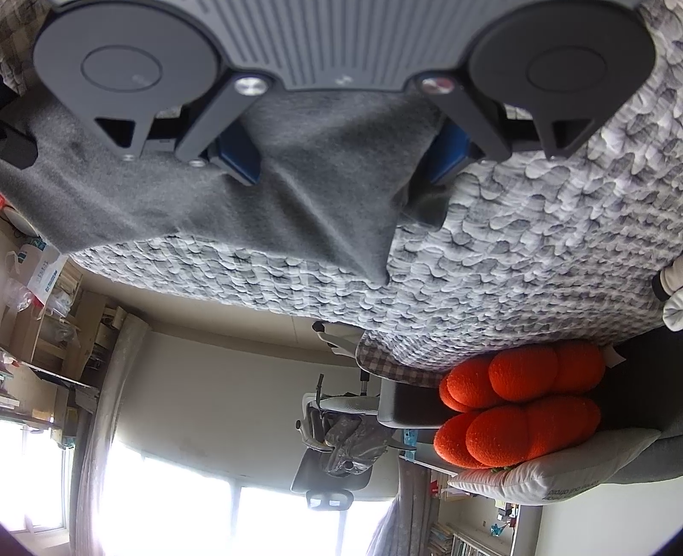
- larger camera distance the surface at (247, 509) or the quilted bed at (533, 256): The surface at (247, 509)
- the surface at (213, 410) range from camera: 1955mm
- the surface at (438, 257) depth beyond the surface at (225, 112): 161mm
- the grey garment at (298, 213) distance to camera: 166mm
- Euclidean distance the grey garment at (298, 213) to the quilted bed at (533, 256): 182mm
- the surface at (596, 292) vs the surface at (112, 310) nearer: The surface at (596, 292)
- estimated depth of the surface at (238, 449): 1851mm
